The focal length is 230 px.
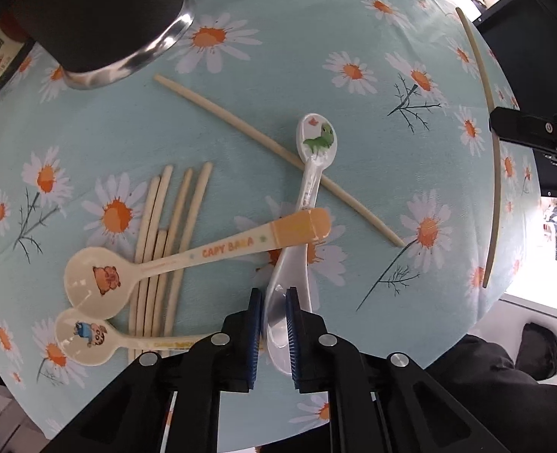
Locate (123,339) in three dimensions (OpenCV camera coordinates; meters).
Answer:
(-0.093, 0.067, 0.106)

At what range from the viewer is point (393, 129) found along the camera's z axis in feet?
0.467

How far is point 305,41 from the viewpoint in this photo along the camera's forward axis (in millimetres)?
129

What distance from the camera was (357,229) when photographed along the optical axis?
138 millimetres

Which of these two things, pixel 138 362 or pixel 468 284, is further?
pixel 468 284

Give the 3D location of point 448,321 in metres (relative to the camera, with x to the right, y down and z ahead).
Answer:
(0.157, 0.084, 0.160)

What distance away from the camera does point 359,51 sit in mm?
137

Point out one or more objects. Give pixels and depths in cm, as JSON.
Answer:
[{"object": "white spoon", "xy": [314, 173], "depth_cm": 11.9}]

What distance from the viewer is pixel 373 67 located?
0.139 m

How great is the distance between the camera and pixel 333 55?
5.24 inches

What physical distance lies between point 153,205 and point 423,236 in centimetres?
18.0

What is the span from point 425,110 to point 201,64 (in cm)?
17.3

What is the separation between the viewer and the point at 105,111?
10.7 cm

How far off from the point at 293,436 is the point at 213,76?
0.895ft

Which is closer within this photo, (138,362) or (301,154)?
(138,362)

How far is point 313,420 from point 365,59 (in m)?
0.285

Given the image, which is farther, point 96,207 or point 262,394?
point 262,394

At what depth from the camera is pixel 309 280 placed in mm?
133
